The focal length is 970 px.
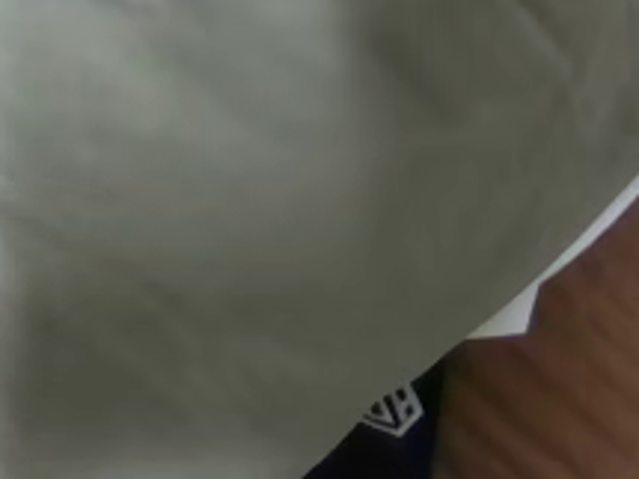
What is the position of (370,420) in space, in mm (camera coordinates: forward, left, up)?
(216, -11, -40)

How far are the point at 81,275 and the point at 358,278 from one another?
0.183ft

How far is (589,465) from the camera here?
237 millimetres

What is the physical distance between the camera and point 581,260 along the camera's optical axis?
247 millimetres

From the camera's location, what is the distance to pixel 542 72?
0.713ft

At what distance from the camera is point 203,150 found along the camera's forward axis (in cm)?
18.4

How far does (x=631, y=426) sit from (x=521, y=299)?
44mm

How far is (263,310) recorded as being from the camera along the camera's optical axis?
186 mm

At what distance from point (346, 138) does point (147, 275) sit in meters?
0.050

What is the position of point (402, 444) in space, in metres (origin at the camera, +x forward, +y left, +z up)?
(0.221, -0.019, -0.047)

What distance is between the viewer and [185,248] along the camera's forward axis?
7.08 inches

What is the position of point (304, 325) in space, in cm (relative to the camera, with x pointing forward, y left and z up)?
(19.1, 0.3, -1.7)

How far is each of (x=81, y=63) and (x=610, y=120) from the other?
0.123 meters

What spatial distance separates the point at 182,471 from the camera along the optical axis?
18.5cm

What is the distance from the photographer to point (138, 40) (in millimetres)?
184

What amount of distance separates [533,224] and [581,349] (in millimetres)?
43

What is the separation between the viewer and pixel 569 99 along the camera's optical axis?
22.1 cm
